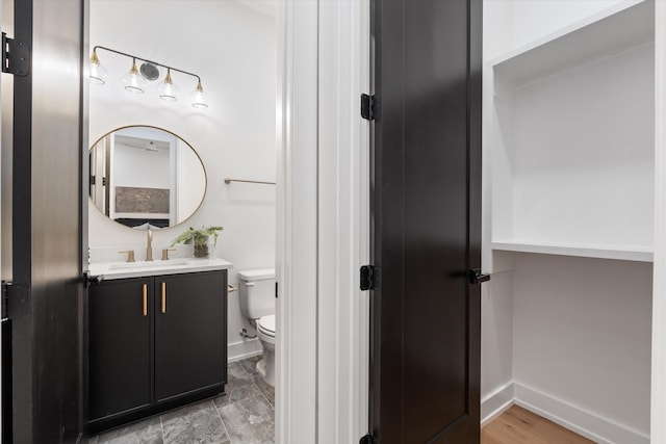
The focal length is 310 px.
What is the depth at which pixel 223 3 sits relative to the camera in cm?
247

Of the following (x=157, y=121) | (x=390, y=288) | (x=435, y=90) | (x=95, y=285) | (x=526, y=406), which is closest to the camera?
(x=390, y=288)

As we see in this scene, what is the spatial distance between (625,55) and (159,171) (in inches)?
111

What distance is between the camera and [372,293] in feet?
3.49

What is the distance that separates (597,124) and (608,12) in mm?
540

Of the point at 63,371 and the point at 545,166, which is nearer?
the point at 63,371

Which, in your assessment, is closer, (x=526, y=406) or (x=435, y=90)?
(x=435, y=90)

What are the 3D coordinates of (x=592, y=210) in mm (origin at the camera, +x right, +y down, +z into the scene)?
(1363, -60, 1612)

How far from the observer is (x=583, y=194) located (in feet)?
5.40

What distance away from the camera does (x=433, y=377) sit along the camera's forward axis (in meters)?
1.25

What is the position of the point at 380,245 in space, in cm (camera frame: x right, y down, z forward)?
(16, 8, 102)

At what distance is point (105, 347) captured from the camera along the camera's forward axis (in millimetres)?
1604

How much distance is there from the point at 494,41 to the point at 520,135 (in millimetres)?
579

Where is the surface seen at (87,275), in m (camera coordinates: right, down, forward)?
(-1.12, 0.24, 1.41)

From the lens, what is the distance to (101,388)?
5.23 feet

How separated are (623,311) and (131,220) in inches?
116

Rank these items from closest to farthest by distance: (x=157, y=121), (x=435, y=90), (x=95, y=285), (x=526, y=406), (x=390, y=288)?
(x=390, y=288)
(x=435, y=90)
(x=95, y=285)
(x=526, y=406)
(x=157, y=121)

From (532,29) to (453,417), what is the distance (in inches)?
85.4

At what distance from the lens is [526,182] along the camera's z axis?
1.85m

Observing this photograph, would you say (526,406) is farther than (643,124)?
Yes

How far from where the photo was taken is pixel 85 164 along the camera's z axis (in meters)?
1.32

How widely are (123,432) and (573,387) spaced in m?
2.46

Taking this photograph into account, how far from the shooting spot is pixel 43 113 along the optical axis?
0.86 meters
